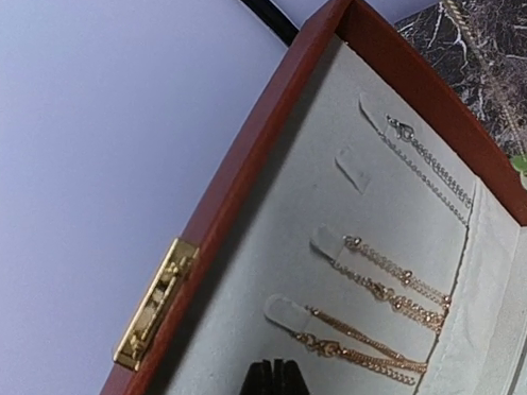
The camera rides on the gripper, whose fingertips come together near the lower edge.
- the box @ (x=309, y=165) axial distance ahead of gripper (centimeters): 4
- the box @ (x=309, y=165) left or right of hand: right
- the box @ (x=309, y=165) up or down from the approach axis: up
